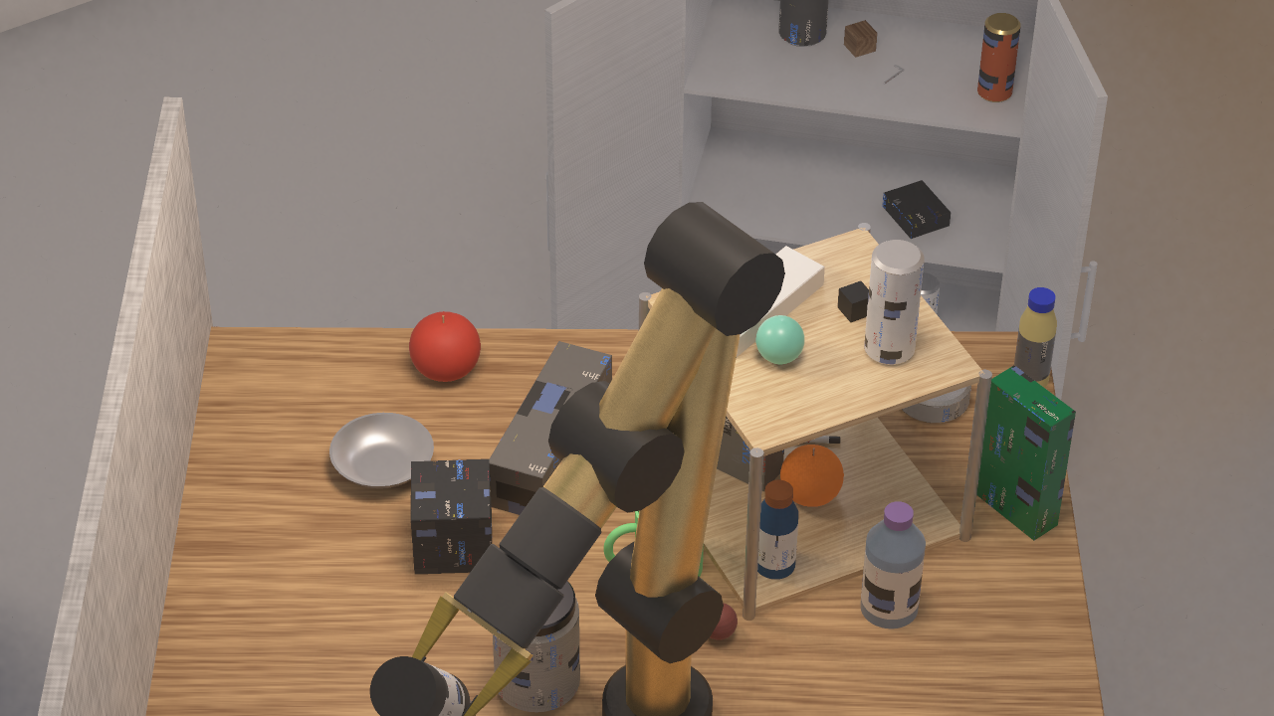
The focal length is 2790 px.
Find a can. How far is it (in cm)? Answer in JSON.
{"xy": [894, 301], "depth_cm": 283.4}
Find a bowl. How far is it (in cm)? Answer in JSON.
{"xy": [380, 449], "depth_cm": 315.0}
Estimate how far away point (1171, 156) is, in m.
4.976
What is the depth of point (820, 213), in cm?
443.0
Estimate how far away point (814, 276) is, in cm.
296.3
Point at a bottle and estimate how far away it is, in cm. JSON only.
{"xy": [893, 569], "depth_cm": 290.1}
